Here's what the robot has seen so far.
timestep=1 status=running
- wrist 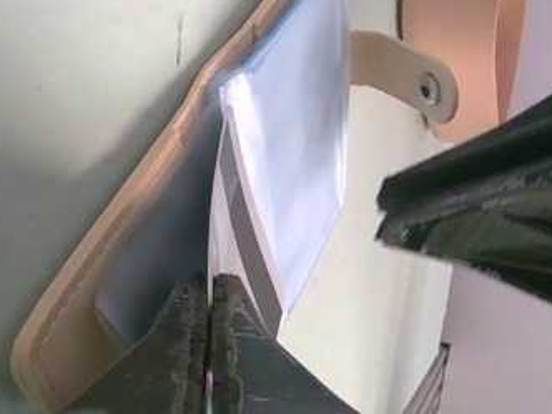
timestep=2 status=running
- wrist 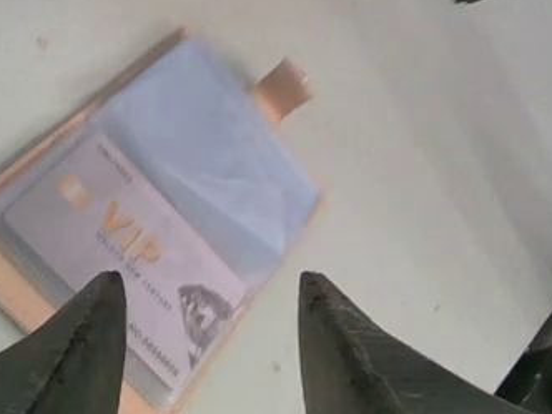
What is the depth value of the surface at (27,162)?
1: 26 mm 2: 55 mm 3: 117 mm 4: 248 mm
4
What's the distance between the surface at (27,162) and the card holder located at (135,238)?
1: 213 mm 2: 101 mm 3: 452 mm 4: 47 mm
4
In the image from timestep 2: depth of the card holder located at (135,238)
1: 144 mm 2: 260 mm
2
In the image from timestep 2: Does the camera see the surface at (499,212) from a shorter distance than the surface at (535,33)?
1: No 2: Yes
2
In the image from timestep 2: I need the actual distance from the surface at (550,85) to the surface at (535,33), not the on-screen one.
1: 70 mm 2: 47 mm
2
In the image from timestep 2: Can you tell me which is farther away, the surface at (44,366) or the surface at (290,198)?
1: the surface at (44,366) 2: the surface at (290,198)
2
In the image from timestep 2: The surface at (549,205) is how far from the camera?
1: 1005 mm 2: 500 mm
2
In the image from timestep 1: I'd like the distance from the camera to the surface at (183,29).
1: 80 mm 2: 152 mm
2
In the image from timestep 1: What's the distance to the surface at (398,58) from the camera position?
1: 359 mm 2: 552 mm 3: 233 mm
3
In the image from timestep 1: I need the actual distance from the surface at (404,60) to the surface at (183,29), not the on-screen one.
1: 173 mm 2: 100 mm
2
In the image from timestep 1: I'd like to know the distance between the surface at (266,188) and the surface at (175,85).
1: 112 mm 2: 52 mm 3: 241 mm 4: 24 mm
2
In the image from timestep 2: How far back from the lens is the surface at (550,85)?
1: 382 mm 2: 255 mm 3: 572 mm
3
